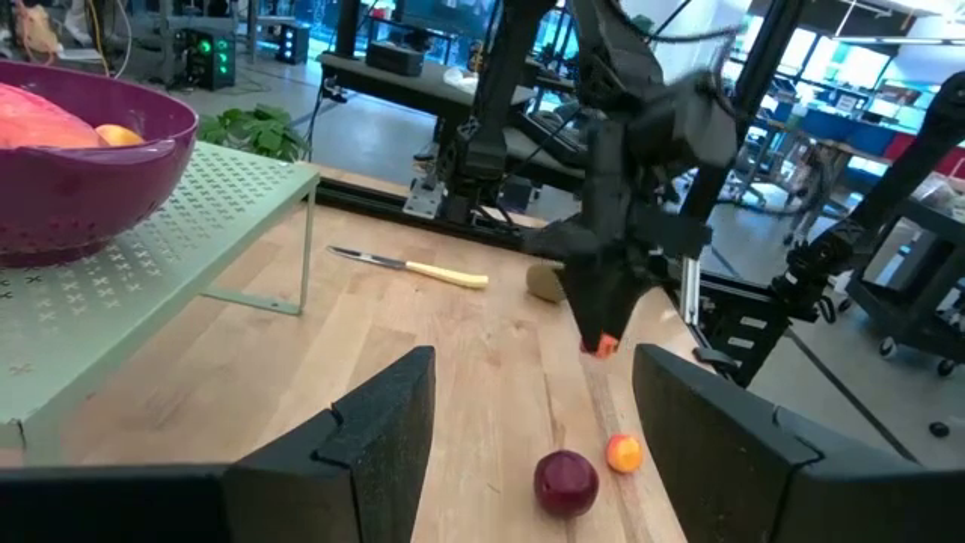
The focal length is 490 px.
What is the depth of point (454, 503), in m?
0.353
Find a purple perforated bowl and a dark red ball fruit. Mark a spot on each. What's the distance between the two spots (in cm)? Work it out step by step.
Purple perforated bowl: at (79, 193), depth ≈ 19.7 cm
Dark red ball fruit: at (564, 477), depth ≈ 35.3 cm
Gap across the image ≈ 28.7 cm
Depth gap = 35.3 - 19.7 = 15.6 cm
Total distance = √(gap across the image² + depth gap²) = √(28.7² + 15.6²) = 32.7 cm
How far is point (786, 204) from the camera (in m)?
4.708
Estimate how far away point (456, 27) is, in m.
1.213
